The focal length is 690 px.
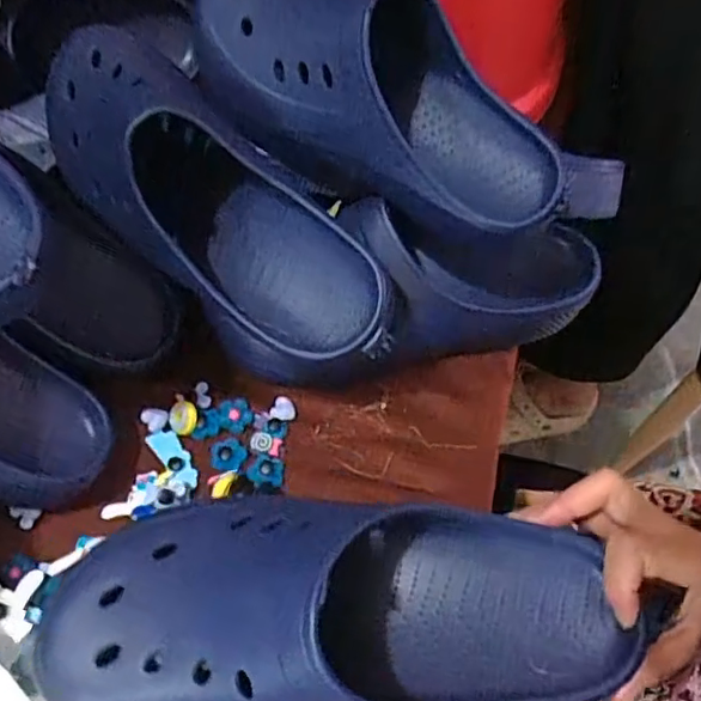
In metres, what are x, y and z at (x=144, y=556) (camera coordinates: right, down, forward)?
(-0.108, 0.108, 0.353)

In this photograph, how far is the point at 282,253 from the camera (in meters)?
0.465

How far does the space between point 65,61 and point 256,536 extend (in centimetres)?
36.3

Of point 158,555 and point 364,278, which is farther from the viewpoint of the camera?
point 364,278

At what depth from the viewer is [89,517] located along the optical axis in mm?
474

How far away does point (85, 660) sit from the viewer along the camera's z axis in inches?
12.90

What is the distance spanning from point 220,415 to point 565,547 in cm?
26.2

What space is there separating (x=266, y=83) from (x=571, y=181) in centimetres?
22.4

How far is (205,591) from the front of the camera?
328 mm

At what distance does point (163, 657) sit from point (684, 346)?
1155mm

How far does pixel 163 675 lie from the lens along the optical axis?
32.0 centimetres

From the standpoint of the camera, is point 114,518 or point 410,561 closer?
point 410,561

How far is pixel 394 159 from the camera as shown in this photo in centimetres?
43.5

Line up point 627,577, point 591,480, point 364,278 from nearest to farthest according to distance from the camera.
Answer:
point 627,577 < point 591,480 < point 364,278

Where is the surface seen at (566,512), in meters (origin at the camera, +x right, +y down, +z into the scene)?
(0.115, 0.087, 0.362)

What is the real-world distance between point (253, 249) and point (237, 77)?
110 millimetres

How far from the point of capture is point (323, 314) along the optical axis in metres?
0.450

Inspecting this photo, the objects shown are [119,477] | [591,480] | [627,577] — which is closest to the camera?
[627,577]

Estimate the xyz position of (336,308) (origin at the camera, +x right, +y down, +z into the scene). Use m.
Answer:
(-0.009, -0.026, 0.447)

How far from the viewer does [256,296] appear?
465 millimetres

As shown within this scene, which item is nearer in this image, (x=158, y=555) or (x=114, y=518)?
(x=158, y=555)

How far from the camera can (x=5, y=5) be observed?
1.929 feet

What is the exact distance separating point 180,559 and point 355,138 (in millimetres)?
268
